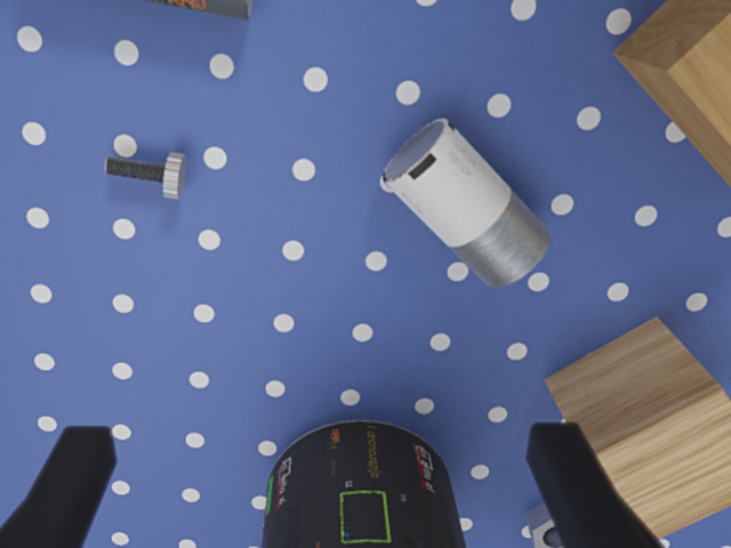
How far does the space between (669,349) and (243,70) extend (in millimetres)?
166

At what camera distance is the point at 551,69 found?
0.209 metres

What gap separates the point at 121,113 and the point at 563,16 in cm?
13.7

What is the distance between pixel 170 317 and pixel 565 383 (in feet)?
0.475

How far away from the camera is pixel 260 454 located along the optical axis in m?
0.266

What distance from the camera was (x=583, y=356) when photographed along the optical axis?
0.834ft

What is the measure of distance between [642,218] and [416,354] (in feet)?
0.296

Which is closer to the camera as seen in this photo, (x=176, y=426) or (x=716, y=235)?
(x=716, y=235)

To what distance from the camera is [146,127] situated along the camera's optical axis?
0.684 feet

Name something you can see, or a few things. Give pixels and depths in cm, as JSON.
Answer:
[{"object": "battery", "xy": [467, 204], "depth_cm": 19.8}, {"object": "nut", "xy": [539, 528], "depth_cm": 27.6}, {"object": "bolt", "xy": [152, 172], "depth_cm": 20.5}]

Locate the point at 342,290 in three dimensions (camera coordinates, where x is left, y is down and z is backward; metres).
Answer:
(0.008, 0.006, -0.237)

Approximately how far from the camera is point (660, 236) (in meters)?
0.235

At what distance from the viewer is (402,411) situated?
0.856ft

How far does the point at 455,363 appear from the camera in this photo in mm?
253

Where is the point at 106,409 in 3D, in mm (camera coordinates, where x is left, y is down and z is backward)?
(100, 52, -253)

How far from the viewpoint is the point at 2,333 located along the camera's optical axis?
0.237 meters
